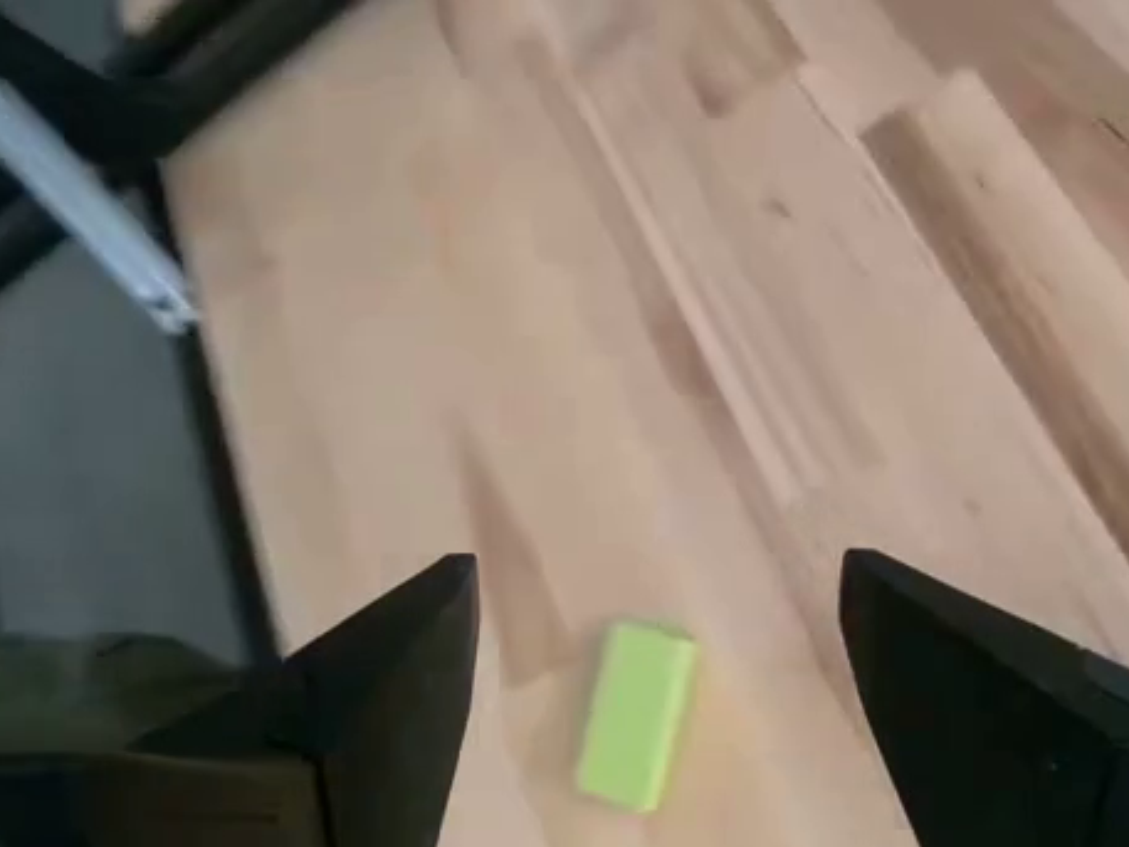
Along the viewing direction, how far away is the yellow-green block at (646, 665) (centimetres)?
28.2 centimetres
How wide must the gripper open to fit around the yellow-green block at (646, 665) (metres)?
0.032 metres
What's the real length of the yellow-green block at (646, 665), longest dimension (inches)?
2.4 inches
